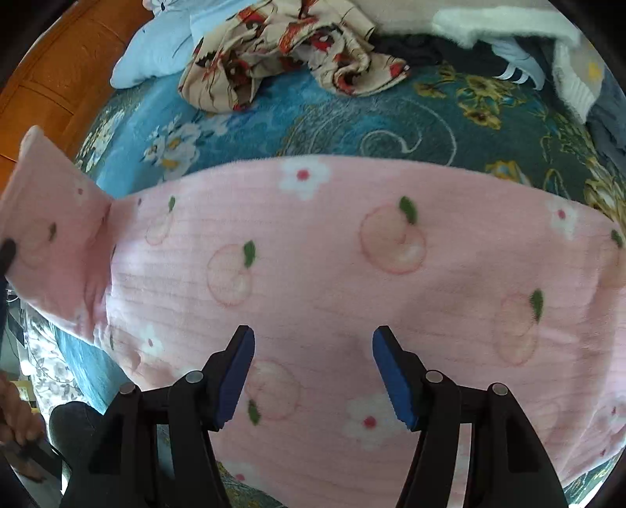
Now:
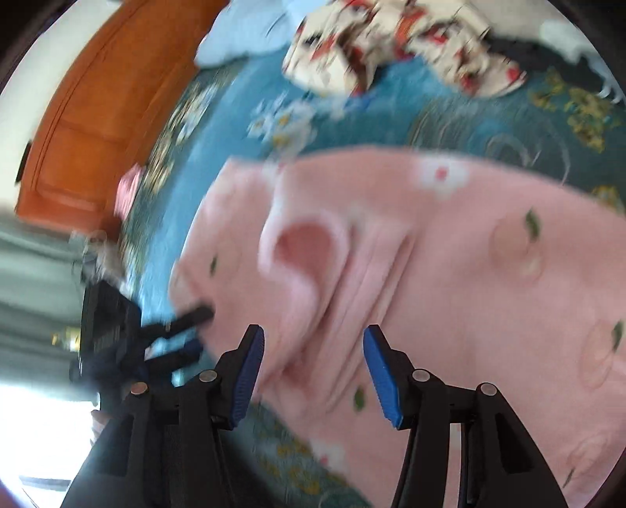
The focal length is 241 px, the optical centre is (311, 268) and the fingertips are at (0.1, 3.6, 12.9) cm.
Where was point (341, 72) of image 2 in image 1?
[225, 88]
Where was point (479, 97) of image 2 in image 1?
[358, 97]
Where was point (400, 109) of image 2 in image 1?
[278, 118]
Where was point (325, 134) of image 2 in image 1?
[207, 153]
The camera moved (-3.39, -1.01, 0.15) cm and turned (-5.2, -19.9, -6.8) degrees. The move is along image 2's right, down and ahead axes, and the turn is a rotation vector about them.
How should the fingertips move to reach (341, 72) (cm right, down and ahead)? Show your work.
Same point in image 1: (225, 88)
Lens distortion: too large to triangulate
Depth by eye: about 19.5 cm
Right of the camera: about 3.3 cm
Down from the camera: about -21.4 cm
From the fingertips = (right, down, depth) - fingertips = (3.3, -21.4, 19.5) - (0.1, 3.6, 12.9) = (3.2, -25.0, 6.6) cm
If I closed now, would that point be between the fingertips? no
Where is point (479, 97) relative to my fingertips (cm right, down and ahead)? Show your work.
Same point in image 1: (358, 97)
Lens distortion: too large to triangulate
Depth by eye: about 13.7 cm
Right of the camera: about 15.5 cm
Down from the camera: about -15.8 cm
From the fingertips = (right, down, depth) - fingertips = (15.5, -15.8, 13.7) - (0.1, 3.6, 12.9) = (15.4, -19.4, 0.8) cm
If I closed now, would that point be between the fingertips? no
